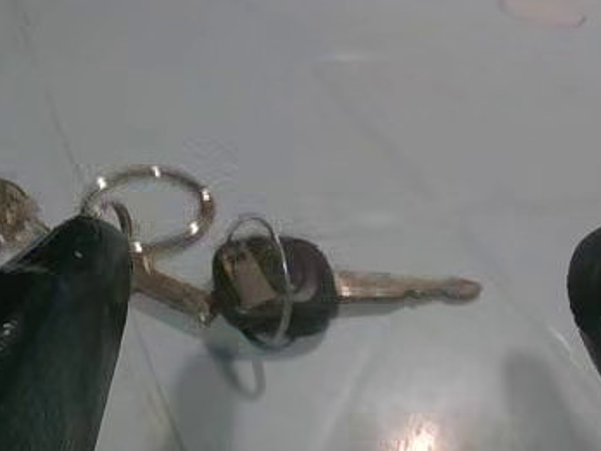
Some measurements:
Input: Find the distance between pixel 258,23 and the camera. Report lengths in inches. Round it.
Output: 14 inches.
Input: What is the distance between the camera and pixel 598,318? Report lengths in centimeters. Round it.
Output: I'd estimate 10 centimeters.
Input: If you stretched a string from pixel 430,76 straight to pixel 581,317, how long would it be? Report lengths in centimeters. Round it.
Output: approx 24 centimeters
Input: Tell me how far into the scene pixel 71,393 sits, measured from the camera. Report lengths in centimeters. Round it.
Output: It's about 8 centimeters away.
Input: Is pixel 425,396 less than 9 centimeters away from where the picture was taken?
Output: no
